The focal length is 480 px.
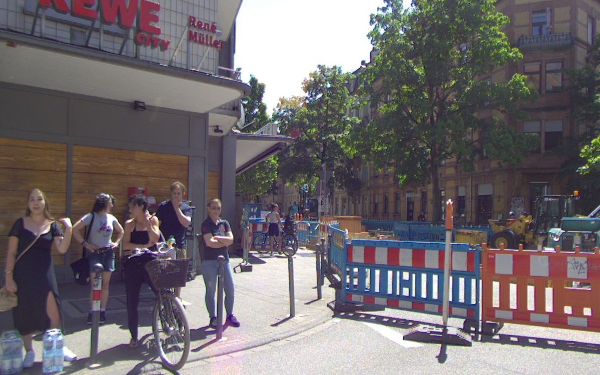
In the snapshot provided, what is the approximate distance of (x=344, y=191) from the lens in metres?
63.6

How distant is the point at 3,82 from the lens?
752 centimetres

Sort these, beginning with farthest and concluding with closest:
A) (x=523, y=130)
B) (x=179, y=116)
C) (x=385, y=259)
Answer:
(x=523, y=130) > (x=179, y=116) > (x=385, y=259)

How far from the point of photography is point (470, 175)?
122 ft

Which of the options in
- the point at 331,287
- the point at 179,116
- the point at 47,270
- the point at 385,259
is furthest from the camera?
the point at 179,116

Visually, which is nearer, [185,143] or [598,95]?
[185,143]

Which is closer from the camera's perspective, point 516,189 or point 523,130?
point 523,130

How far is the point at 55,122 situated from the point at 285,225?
845cm

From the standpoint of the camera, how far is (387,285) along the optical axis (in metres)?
9.97

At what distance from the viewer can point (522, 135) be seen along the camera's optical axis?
27.6m

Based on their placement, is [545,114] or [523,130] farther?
[545,114]

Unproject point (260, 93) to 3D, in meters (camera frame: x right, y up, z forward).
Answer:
(-0.79, 1.77, 9.53)

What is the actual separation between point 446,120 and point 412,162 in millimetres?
5262

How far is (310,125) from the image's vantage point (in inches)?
2227

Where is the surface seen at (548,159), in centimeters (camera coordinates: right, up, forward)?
(1551, 164, 3099)

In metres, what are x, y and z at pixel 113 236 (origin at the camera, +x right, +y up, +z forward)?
(-2.47, -0.62, 6.19)

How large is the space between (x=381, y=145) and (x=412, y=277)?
23.1 m

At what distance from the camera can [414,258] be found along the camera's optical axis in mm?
7337

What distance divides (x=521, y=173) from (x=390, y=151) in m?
8.71

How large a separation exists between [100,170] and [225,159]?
17.8 feet

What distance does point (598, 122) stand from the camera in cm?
3369

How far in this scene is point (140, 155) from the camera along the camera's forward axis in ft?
31.2

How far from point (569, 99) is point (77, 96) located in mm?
30491
